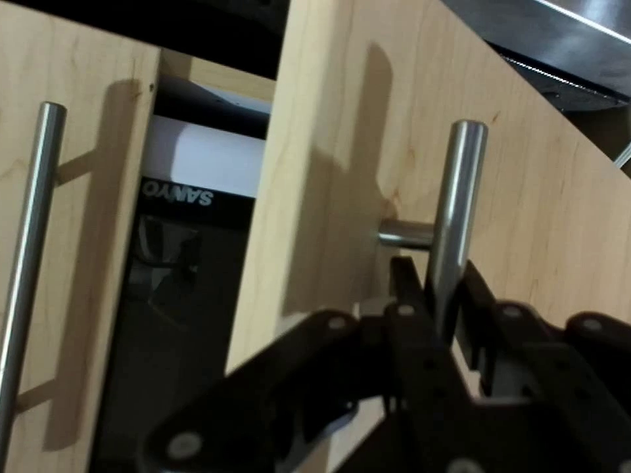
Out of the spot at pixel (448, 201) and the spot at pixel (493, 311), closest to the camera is the spot at pixel (493, 311).
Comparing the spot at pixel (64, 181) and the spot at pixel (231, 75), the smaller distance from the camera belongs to the spot at pixel (64, 181).
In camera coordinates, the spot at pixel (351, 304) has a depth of 172 mm.
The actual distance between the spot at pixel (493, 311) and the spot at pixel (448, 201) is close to 38 mm.
